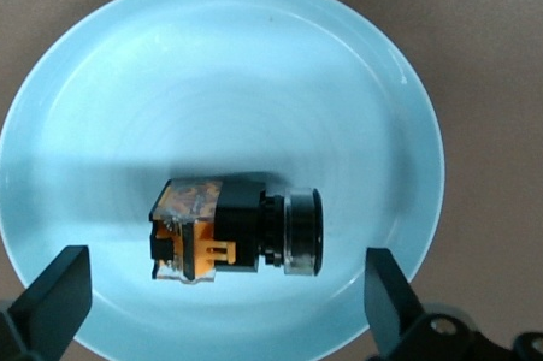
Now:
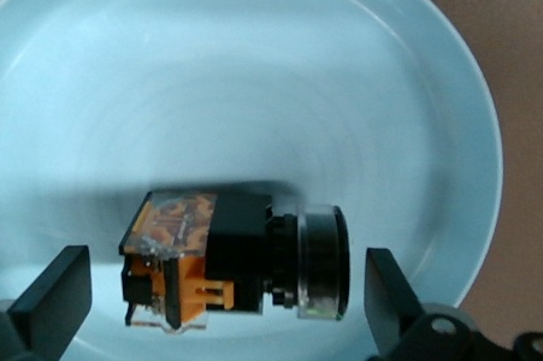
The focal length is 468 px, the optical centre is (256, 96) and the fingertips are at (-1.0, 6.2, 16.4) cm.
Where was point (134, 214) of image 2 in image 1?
[158, 195]
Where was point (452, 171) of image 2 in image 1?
[405, 164]
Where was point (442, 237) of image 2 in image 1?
[401, 217]
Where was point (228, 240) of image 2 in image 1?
[231, 212]
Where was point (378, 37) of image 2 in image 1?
[346, 59]
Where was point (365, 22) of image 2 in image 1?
[336, 47]
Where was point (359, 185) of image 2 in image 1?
[334, 175]
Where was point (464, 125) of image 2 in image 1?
[412, 128]
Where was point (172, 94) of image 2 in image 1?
[188, 102]
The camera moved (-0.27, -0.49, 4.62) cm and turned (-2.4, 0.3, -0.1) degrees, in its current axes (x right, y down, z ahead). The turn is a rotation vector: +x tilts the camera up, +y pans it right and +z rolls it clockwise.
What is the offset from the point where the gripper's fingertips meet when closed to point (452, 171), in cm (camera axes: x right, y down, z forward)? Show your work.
Match in image 1: (405, 164)
Lens distortion: small
Without the rotation = (405, 164) rotated by (2.4, -0.3, 0.1) degrees = (401, 144)
Disparity in x = 401 − 452 = -51 px
Pixels from centre = 401 − 256 = 145 px
Depth = (focal length × move right − pixels from centre × move ahead) ÷ disparity = (468 × (-0.27) − 145 × 4.62) ÷ (-51) = (-126.36 − 669.9) ÷ (-51) = -796.26 ÷ (-51) = 15.6 cm
Right of the camera = (x − centre x) × depth ÷ focal length = (452 − 256) × 15.6 ÷ 468 = 6.5 cm
Down from the camera = (y − centre y) × depth ÷ focal length = (171 − 96) × 15.6 ÷ 468 = 2.5 cm
Offset = (right, down, depth) − fingertips = (6.5, 2.5, 15.6) − (-1.0, 6.2, 16.4) = (7.5, -3.7, -0.8) cm
Between the fingers? no
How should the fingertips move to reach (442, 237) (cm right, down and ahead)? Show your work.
Match in image 1: (401, 217)
Lens distortion: small
Without the rotation = (401, 217) rotated by (2.4, -0.3, 0.1) degrees = (397, 196)
Disparity in x = 397 − 442 = -45 px
Pixels from centre = 397 − 256 = 141 px
Depth = (focal length × move right − pixels from centre × move ahead) ÷ disparity = (468 × (-0.27) − 141 × 4.62) ÷ (-45) = (-126.36 − 651.42) ÷ (-45) = -777.78 ÷ (-45) = 17.3 cm
Right of the camera = (x − centre x) × depth ÷ focal length = (442 − 256) × 17.3 ÷ 468 = 6.9 cm
Down from the camera = (y − centre y) × depth ÷ focal length = (237 − 96) × 17.3 ÷ 468 = 5.2 cm
Offset = (right, down, depth) − fingertips = (6.9, 5.2, 17.3) − (-1.0, 6.2, 16.4) = (7.9, -1.0, 0.9) cm
Between the fingers? no
